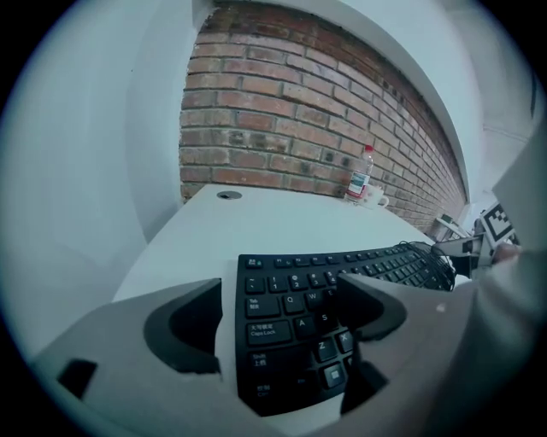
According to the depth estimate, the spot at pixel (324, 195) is 19.4 in from the camera.
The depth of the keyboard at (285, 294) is 3.8 in.
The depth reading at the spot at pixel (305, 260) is 5.2 in.
